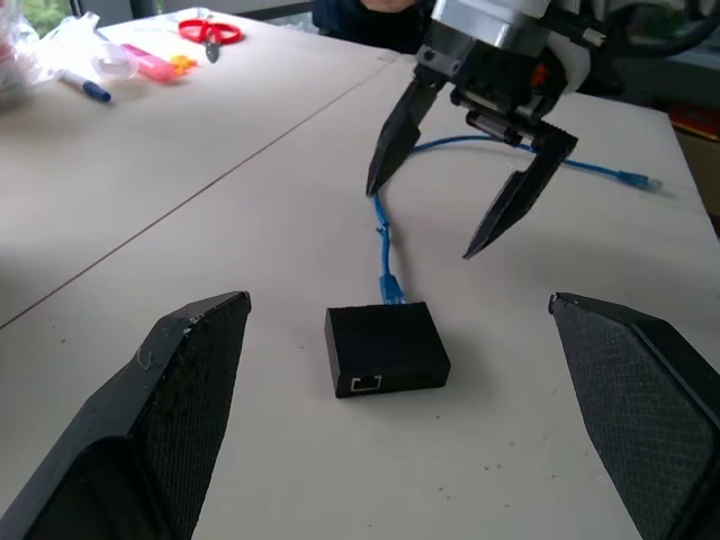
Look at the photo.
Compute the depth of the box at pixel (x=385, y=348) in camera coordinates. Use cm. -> 22 centimetres
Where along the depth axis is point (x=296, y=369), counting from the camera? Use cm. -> 23 centimetres
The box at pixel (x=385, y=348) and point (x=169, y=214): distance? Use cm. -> 20 centimetres
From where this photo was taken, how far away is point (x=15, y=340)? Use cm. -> 23 centimetres
